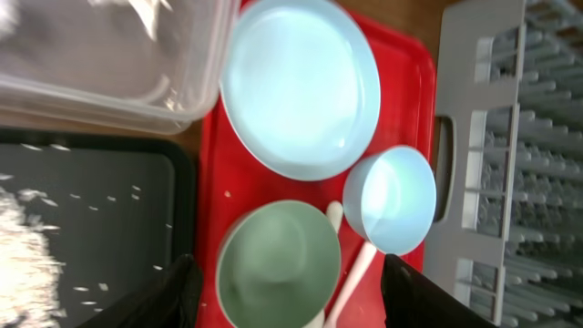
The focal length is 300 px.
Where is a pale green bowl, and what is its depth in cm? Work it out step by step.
Location: (278, 265)
Endpoints: (218, 264), (340, 264)
Span in pixels = 340 - 218 = 122 px
True span: about 11.4 cm
Depth = focal length * true span / span in pixels = 300 * 11.4 / 122 = 28.0 cm
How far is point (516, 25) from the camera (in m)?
0.346
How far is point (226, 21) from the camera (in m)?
0.169
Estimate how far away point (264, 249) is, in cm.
29.4
